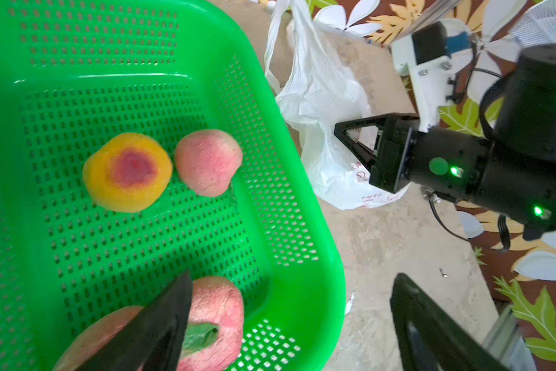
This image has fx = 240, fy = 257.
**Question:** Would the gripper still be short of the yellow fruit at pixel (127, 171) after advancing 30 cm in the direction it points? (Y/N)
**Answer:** N

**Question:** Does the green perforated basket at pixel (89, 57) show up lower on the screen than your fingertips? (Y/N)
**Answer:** N

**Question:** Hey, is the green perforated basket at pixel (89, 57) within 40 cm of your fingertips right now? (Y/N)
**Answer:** Y

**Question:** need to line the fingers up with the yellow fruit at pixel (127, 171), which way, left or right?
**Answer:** left

